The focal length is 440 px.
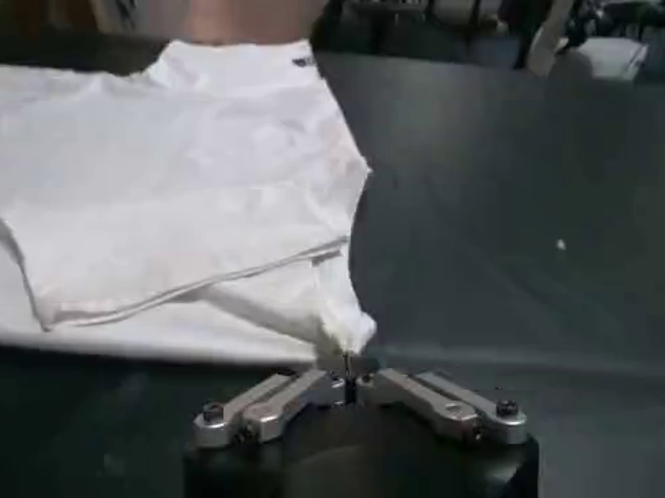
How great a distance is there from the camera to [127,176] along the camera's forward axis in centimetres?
34.4

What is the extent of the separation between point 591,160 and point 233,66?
1.309ft

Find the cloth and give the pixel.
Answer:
(348, 328)

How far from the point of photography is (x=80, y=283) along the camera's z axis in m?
0.252

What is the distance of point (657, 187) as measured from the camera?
0.396 m

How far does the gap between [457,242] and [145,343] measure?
0.722ft

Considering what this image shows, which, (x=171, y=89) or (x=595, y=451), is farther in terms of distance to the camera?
(x=171, y=89)

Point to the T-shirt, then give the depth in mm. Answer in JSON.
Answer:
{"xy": [160, 176], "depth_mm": 348}

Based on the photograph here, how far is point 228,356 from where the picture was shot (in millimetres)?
239

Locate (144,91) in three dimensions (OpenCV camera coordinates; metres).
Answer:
(-0.199, -0.166, 0.463)

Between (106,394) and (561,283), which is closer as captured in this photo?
(106,394)

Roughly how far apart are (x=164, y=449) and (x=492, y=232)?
26.4cm

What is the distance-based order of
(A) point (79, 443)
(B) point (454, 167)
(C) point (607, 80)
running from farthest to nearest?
(C) point (607, 80) → (B) point (454, 167) → (A) point (79, 443)

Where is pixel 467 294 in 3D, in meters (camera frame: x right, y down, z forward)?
(0.088, 0.030, 0.290)

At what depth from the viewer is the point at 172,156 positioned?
373 millimetres

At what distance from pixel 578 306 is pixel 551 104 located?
1.020 feet

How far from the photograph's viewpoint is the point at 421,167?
0.399 metres

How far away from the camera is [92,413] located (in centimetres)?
22.0

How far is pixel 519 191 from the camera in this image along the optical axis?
1.246 ft
